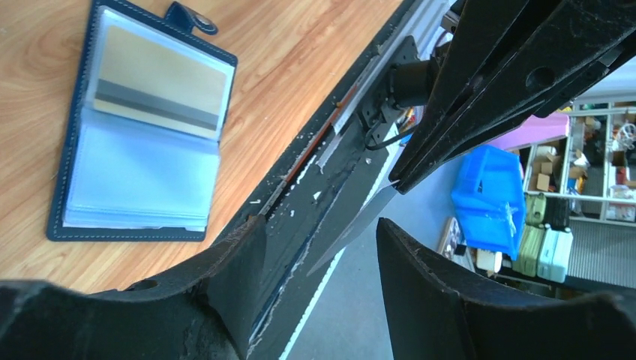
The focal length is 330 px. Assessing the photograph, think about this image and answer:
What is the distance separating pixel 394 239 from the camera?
111 millimetres

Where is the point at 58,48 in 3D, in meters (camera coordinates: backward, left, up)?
(-0.190, 0.157, 0.080)

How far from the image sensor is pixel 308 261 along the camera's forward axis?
1.214 feet

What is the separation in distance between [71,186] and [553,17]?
0.247 m

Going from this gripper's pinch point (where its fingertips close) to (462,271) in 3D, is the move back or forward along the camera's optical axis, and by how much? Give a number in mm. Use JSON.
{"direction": "back", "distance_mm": 64}

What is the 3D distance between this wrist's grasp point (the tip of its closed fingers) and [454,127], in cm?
7.2

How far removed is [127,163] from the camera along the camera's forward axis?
214 millimetres

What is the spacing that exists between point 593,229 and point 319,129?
418.7 cm

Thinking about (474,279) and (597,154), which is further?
(597,154)

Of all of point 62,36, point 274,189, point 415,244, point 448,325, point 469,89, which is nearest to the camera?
point 448,325

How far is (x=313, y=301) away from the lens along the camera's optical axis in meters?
0.381

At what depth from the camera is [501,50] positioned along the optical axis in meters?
0.121

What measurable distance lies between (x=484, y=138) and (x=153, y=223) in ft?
0.724

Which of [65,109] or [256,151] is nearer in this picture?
[65,109]

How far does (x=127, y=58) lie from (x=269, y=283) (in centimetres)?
23.2

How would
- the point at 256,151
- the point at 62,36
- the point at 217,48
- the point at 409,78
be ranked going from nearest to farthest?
the point at 62,36 → the point at 217,48 → the point at 256,151 → the point at 409,78

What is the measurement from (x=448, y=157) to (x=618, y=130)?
4.909m

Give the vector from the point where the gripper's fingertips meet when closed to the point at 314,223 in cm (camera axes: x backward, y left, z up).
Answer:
(-22.9, 0.9, -2.9)

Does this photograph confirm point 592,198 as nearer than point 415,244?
No

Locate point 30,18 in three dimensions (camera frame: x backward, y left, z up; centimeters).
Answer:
(-18.0, 16.4, 9.2)

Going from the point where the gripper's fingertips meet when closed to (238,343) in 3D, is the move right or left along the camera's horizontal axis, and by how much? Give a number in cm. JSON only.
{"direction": "left", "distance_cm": 2.4}

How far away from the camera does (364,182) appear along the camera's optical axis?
0.447 metres

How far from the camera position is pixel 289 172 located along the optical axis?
35.2 centimetres

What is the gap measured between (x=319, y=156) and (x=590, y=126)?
486.1 centimetres

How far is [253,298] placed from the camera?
11.9cm

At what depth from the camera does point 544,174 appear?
3870 millimetres

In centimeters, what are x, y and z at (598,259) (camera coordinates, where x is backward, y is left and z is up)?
(-318.4, -273.2, -75.4)
